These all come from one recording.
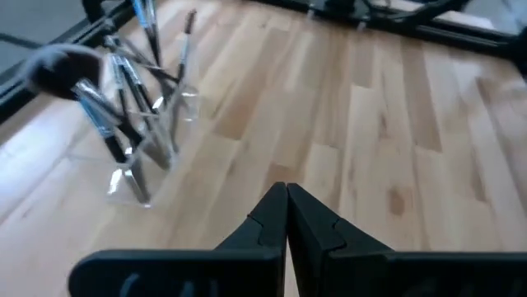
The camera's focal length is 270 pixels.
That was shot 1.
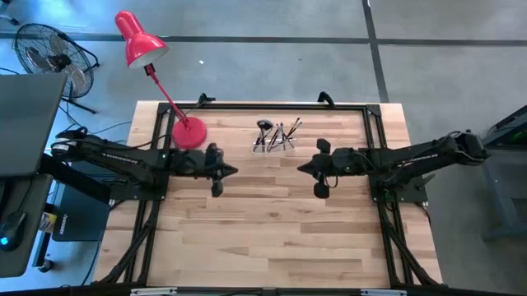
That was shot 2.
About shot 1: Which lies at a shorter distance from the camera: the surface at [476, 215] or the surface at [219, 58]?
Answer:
The surface at [476, 215], it seems.
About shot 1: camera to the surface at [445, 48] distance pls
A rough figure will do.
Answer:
Roughly 531 millimetres from the viewpoint.
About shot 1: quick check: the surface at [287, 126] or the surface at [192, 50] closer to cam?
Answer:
It looks like the surface at [287, 126] is nearer.
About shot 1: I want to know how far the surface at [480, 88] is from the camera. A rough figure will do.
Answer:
Estimated at 460 millimetres.
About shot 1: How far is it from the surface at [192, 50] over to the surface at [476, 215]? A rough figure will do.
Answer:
Approximately 459 millimetres.
